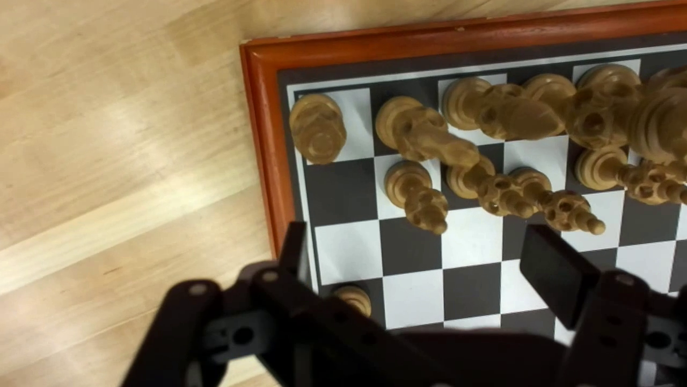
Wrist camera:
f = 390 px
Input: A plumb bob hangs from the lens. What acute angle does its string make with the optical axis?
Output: about 18°
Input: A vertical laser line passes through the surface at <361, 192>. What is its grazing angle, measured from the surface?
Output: about 89°
